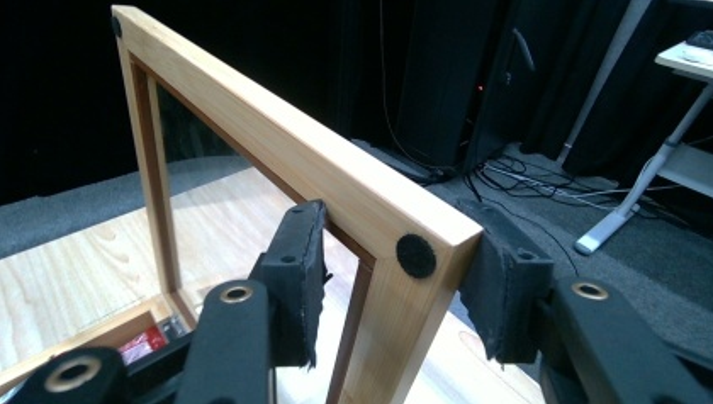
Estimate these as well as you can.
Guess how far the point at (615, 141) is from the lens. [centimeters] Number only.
172.4
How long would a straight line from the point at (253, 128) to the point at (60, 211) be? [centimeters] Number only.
162.0
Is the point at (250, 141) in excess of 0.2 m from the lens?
No
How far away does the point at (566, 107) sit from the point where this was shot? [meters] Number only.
1.819
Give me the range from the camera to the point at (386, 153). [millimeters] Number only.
1791
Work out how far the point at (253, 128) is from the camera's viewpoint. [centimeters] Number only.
12.7
